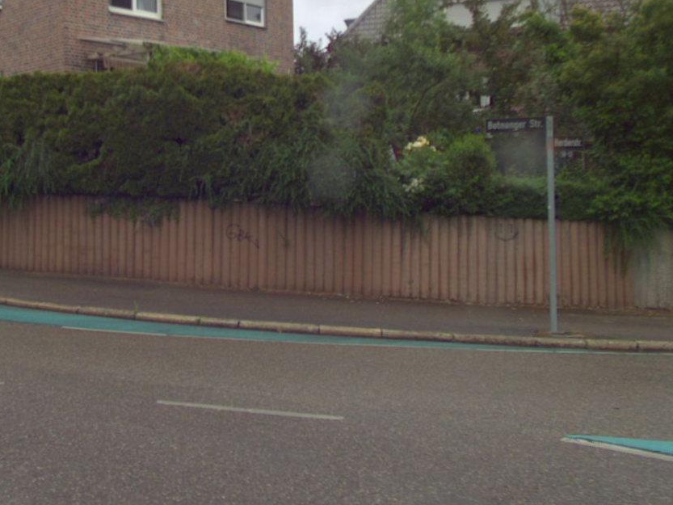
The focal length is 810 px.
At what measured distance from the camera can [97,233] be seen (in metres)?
15.4

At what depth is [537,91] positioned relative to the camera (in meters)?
23.5

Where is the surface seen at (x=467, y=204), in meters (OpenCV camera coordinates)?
(2.29, -0.87, 15.32)

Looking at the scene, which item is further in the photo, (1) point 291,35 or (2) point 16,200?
(1) point 291,35

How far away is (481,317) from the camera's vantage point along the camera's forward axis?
13.5 meters

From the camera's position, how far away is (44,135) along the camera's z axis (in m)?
15.0

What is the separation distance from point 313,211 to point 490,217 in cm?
320

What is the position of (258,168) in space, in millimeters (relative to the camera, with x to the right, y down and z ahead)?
(-1417, -1482, 14602)

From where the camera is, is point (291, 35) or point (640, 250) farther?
point (291, 35)

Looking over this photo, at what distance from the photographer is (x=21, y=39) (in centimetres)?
1849

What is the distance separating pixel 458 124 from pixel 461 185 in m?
9.19

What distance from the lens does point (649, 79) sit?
48.7 feet

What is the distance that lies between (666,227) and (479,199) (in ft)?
11.5

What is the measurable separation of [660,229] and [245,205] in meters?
7.59

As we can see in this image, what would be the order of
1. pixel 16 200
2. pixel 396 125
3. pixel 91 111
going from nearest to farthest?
pixel 91 111
pixel 16 200
pixel 396 125

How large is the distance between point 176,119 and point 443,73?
18.1ft

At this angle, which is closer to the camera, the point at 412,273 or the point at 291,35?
the point at 412,273

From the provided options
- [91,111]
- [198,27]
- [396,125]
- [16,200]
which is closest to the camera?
[91,111]

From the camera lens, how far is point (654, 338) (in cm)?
1201

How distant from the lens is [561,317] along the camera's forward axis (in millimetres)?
14135

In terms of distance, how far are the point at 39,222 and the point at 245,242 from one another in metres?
4.35

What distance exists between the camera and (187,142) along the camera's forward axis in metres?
15.1

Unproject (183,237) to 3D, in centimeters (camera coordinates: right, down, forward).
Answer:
(-292, -25, 1521)
